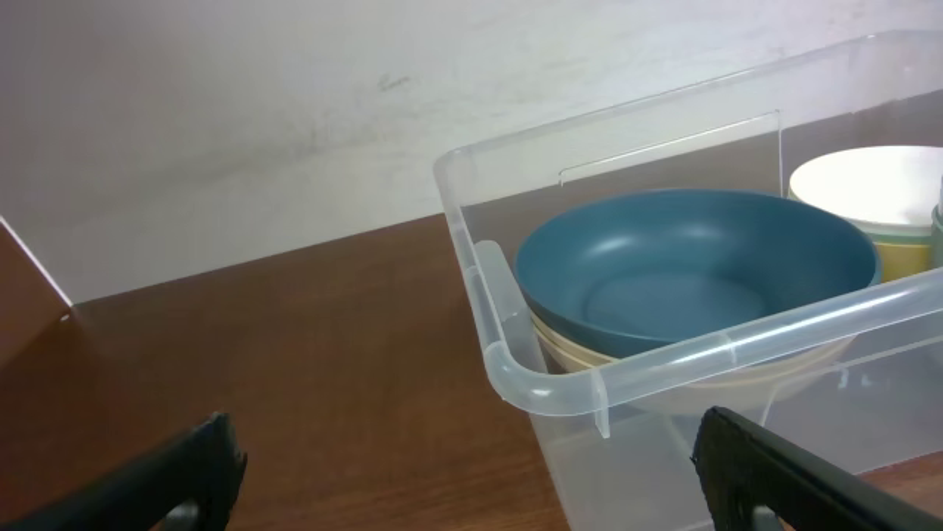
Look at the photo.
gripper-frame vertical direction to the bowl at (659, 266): down
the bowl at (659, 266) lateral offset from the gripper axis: right 144 mm
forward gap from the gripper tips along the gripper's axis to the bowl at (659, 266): 261 mm
